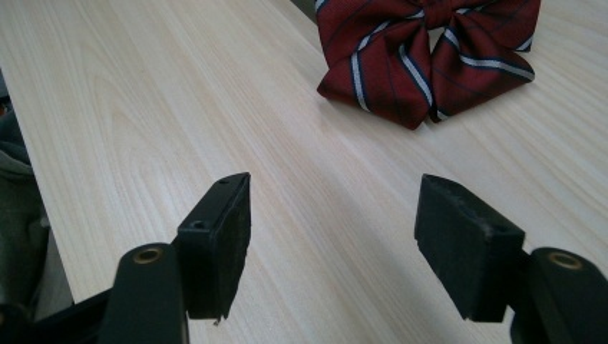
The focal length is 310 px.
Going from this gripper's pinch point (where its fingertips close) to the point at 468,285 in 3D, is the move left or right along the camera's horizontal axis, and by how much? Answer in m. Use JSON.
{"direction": "right", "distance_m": 0.031}

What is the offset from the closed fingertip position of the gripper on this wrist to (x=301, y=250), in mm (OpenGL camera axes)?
(-10, -38, -64)

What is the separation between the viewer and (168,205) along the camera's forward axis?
19.8 centimetres

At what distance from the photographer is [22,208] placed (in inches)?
10.99

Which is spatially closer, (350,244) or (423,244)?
(423,244)

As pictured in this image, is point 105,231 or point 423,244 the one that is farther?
point 105,231

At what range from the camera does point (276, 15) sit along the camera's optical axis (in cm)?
24.0

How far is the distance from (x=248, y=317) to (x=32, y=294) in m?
0.214

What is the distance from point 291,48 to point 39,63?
0.707 feet

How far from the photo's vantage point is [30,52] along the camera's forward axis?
10.50 inches

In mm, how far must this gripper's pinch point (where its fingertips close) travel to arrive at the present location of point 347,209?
72

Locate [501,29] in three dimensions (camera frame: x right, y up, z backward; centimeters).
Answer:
(11.5, 8.3, -18.0)

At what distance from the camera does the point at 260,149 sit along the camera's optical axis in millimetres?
202

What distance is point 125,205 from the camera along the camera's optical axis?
20.2cm

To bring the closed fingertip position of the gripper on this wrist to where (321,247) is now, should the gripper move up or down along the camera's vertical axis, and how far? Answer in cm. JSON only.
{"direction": "down", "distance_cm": 3.6}

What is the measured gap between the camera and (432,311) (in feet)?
0.515

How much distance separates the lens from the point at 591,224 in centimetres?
16.1

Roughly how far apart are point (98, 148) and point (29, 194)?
0.140 metres

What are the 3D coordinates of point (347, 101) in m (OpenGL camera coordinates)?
(0.027, 0.043, -0.188)

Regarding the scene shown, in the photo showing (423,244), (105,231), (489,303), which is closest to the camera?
(489,303)

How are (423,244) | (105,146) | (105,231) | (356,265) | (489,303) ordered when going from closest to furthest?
(489,303)
(423,244)
(356,265)
(105,231)
(105,146)

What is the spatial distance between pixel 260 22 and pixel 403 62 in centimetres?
12.0

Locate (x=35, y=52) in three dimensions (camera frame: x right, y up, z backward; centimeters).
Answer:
(-23.0, 10.3, -26.6)

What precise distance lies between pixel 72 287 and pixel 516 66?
293mm

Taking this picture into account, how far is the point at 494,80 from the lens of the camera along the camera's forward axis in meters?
0.178

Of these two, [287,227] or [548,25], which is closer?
[287,227]

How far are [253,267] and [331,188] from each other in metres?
0.064
